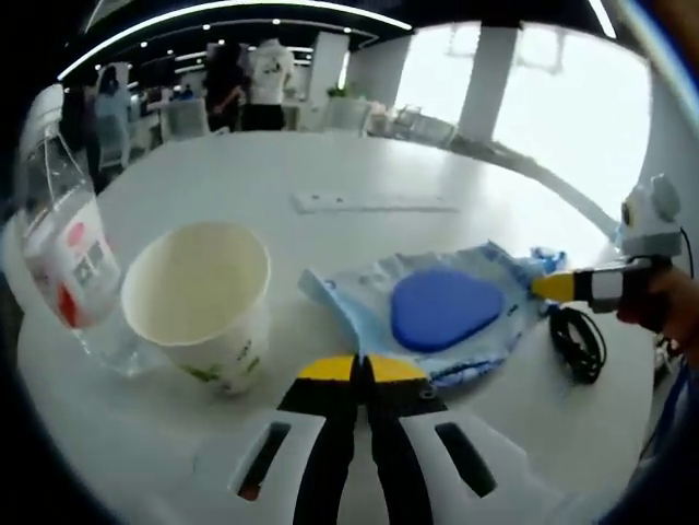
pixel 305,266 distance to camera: 202 millimeters.
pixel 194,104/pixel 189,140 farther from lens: Pixel 194,104.
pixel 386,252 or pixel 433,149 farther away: Pixel 433,149.
